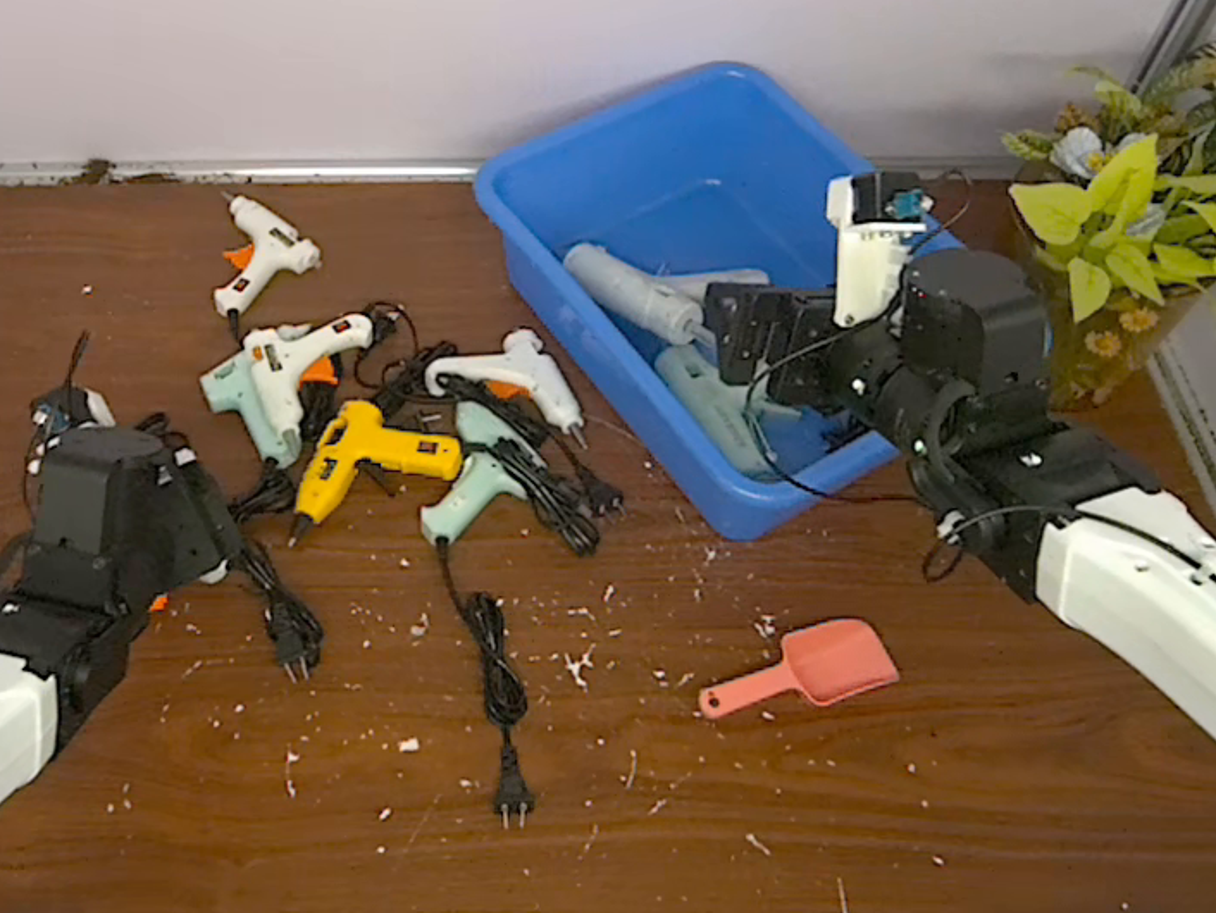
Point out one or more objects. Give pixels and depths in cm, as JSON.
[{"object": "small mint glue gun", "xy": [486, 476], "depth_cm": 99.7}, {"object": "black power cord with plug", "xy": [505, 695], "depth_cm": 89.7}, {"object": "potted green plant", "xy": [1123, 200], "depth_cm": 87.2}, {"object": "small white glue gun", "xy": [274, 245], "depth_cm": 117.2}, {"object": "pink plastic scoop", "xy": [844, 657], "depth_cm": 91.2}]
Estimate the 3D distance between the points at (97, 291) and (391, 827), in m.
0.554
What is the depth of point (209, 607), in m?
0.947
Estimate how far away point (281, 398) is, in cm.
102.3
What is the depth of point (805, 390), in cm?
75.7
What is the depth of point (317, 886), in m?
0.833
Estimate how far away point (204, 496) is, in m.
0.812
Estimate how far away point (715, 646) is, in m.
0.929
